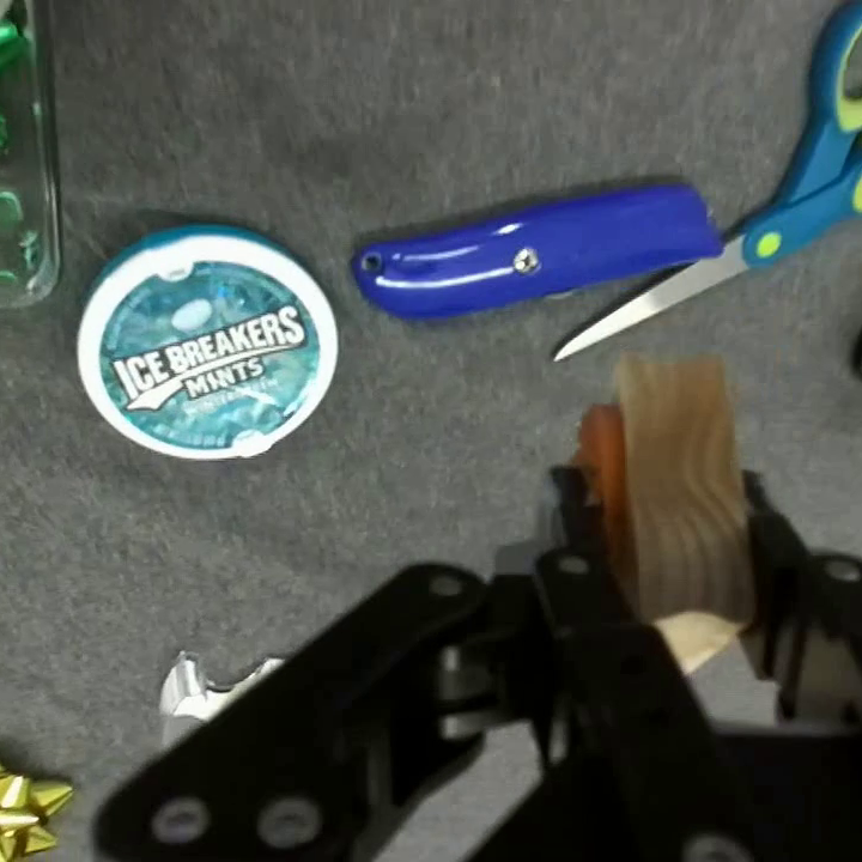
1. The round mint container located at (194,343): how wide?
7.7 centimetres.
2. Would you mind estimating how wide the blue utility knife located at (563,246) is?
3.1 centimetres.
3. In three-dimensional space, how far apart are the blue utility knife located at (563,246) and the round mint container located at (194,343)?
12.8 centimetres.
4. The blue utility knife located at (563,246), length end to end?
13.2 centimetres.
